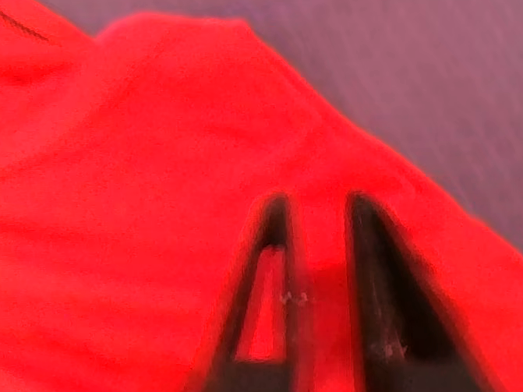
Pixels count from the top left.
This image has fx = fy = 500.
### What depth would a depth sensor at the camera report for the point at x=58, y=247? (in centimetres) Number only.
15.5

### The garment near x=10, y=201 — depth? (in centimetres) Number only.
15.6

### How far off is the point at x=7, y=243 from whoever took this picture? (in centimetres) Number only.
15.7

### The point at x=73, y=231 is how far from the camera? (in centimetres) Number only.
15.4

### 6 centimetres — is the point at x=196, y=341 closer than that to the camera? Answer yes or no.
no

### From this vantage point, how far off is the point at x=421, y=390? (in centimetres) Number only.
7.6

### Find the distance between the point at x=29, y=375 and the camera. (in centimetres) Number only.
15.0

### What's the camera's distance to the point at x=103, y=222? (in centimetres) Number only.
15.4

